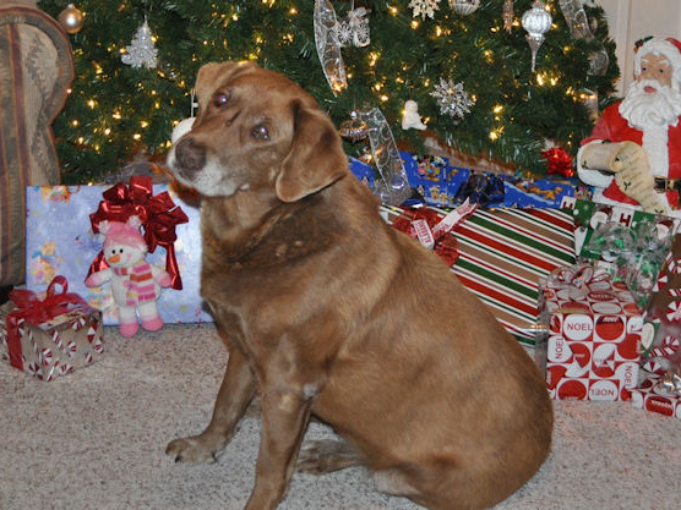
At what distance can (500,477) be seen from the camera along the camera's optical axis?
1764mm

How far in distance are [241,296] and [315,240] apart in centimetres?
20

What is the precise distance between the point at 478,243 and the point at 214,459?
47.9 inches

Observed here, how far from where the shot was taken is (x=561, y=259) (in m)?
2.77

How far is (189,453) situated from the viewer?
2.01 meters

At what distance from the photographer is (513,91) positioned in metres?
3.11

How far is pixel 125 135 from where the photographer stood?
9.90ft

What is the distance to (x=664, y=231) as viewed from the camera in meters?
2.55

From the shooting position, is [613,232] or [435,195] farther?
[435,195]

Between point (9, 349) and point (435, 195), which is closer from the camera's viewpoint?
point (9, 349)

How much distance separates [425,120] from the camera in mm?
3020

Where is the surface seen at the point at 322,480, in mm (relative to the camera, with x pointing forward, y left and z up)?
(1985, 44, -562)

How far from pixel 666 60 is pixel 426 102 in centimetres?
86

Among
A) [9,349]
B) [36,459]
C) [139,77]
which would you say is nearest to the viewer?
[36,459]

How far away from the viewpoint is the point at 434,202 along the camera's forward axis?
122 inches

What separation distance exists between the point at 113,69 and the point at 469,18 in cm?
140

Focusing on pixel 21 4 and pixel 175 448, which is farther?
pixel 21 4

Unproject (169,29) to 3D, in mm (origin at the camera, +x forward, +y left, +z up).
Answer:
(3002, 646, 852)

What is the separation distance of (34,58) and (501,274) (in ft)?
5.75

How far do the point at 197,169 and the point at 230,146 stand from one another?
83 millimetres

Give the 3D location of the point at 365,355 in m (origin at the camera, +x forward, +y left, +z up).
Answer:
(1.72, -0.05, -0.22)

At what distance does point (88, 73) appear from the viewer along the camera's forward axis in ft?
9.96

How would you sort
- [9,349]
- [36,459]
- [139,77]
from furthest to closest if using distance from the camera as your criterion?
1. [139,77]
2. [9,349]
3. [36,459]
